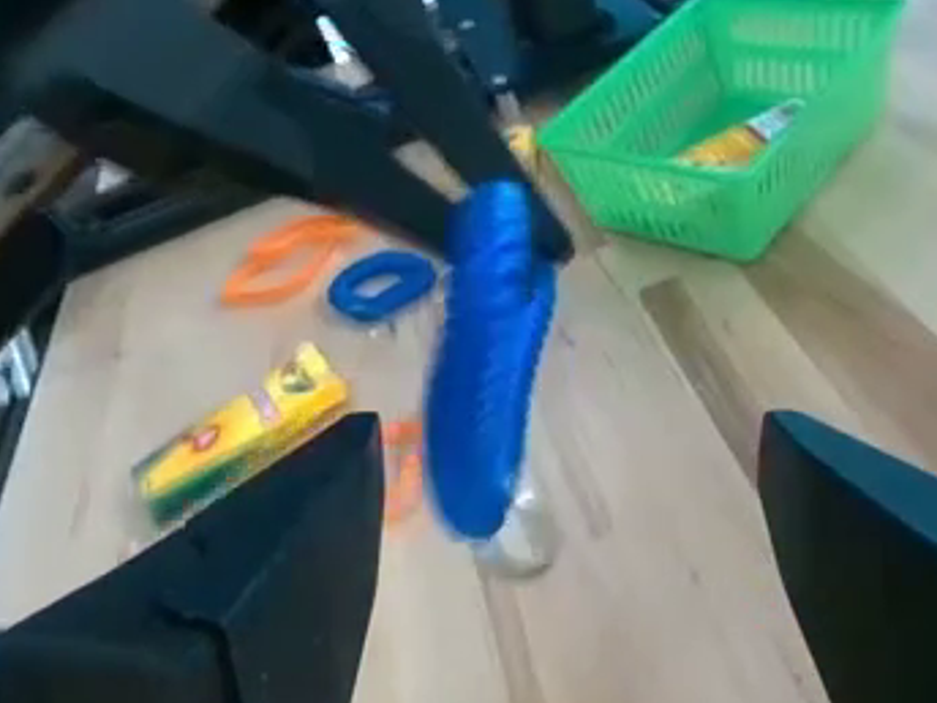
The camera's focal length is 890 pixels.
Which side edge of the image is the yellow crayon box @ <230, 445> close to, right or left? Left.
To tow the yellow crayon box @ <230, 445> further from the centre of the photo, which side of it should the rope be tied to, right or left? Left.
